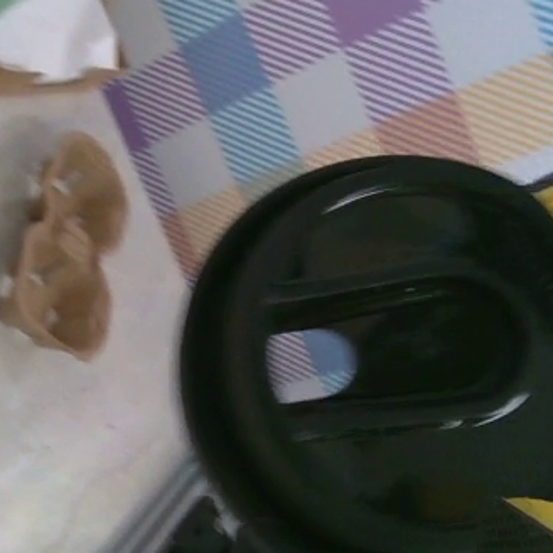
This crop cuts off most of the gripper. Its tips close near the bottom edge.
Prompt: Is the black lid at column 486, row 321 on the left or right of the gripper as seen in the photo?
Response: right

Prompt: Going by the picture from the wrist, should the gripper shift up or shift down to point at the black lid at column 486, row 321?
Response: up

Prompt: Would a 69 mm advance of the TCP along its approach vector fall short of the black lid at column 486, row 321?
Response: no

